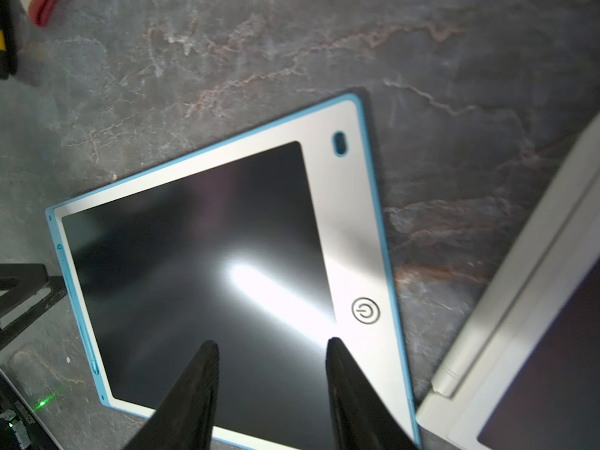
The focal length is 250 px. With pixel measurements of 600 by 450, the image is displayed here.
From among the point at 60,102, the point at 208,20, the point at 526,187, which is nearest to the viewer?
the point at 526,187

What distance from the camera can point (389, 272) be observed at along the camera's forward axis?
0.123m

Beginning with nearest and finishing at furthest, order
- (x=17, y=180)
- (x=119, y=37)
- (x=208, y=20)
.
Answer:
(x=208, y=20), (x=119, y=37), (x=17, y=180)

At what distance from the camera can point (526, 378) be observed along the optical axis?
112 millimetres

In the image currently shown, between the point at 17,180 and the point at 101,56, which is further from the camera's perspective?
the point at 17,180

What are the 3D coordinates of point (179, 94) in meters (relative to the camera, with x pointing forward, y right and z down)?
(0.143, -0.073, -0.073)

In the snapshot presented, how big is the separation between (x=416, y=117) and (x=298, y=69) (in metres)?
0.057

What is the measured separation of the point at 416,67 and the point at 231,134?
9.1cm

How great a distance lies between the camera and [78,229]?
0.646 ft

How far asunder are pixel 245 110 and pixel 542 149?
0.123 metres

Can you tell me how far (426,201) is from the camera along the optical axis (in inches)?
4.47

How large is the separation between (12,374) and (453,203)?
1.782 ft

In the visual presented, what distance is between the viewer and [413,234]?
11.7 centimetres

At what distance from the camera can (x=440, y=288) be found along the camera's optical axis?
118mm

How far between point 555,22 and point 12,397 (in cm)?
61.7

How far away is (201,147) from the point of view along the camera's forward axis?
14.4 cm

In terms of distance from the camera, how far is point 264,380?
159mm

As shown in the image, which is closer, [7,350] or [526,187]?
[526,187]

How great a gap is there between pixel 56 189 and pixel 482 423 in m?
0.328

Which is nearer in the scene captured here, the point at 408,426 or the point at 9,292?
the point at 408,426

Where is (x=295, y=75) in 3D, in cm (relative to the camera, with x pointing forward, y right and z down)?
(12.0, -0.3, -6.7)

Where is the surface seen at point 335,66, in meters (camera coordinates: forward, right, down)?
(0.115, 0.015, -0.066)

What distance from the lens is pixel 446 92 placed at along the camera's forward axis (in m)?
0.104
